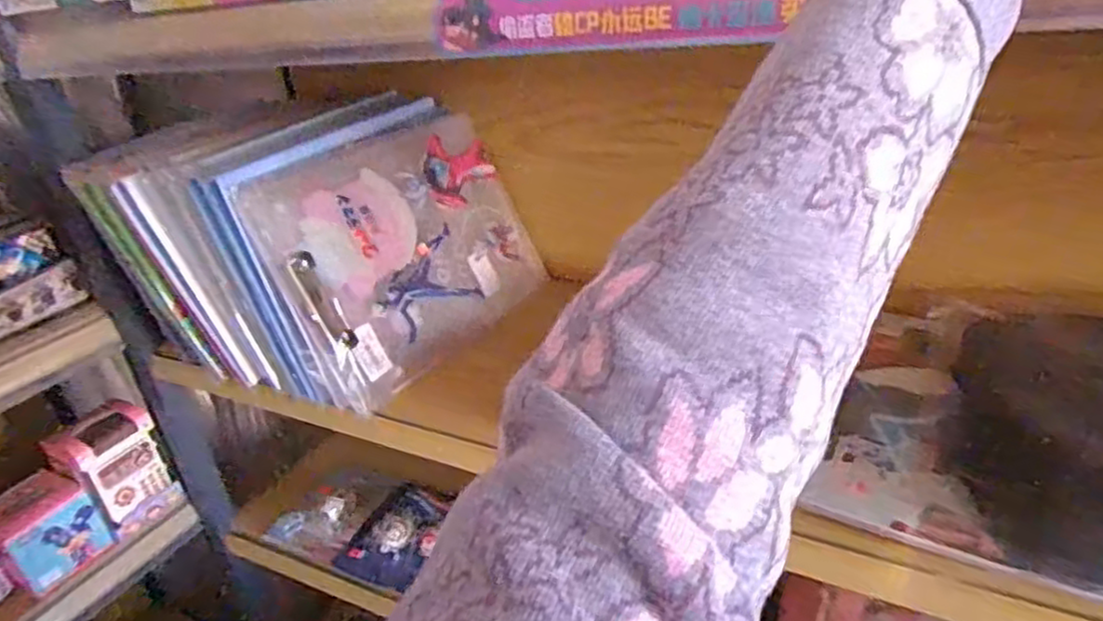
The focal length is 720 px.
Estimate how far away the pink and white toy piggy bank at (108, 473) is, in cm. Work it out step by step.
Endpoints: (87, 414), (151, 521)
Actual size ≈ 15.4 cm
Size in pixels = √((151 - 87)² + (521 - 414)²) = 125 px
Distance = focal length · actual size / size in pixels = 720 · 15.4 / 125 = 88.7 cm
